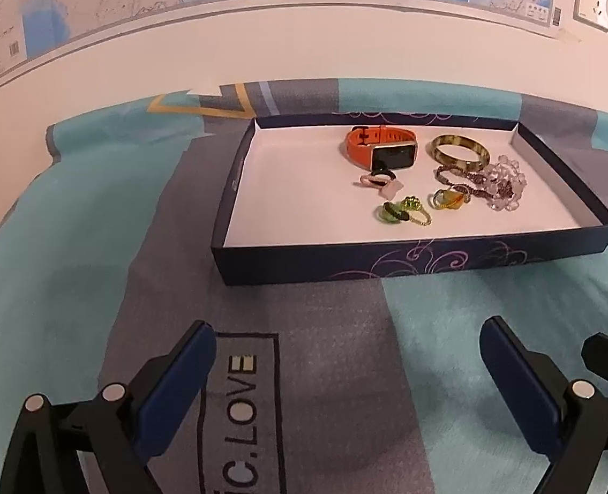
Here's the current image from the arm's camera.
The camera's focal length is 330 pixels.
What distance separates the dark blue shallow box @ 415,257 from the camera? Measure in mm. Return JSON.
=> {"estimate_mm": 183}
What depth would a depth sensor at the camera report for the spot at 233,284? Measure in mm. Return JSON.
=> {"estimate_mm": 196}
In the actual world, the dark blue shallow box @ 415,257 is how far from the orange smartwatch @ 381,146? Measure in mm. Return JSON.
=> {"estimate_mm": 119}
